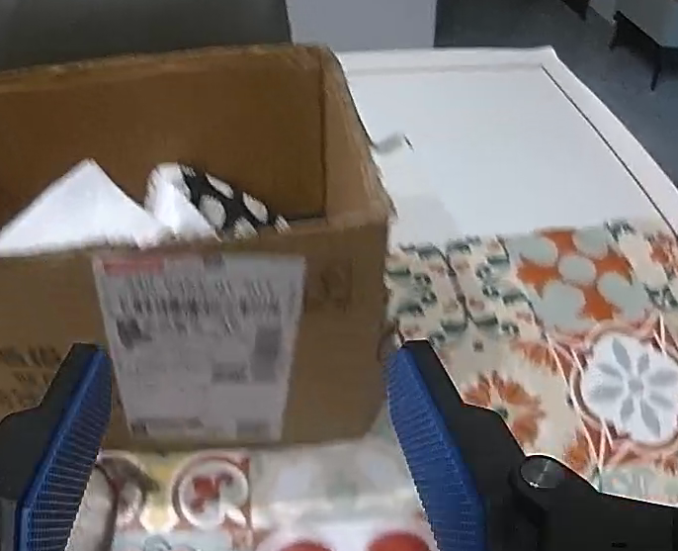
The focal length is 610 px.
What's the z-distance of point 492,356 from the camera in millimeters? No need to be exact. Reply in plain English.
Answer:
Point 492,356 sits about 350 millimetres away.
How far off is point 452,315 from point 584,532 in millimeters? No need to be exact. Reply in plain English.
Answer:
302 millimetres
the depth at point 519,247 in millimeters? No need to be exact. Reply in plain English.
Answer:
Estimated at 415 millimetres.
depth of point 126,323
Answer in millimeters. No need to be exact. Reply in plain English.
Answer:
Estimated at 218 millimetres.
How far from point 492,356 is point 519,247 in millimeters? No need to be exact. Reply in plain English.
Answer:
About 99 millimetres, straight-line.
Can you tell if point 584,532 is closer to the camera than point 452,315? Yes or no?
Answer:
yes
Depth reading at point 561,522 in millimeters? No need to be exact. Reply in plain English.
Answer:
About 74 millimetres.
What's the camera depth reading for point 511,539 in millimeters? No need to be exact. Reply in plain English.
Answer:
Somewhere near 76 millimetres.
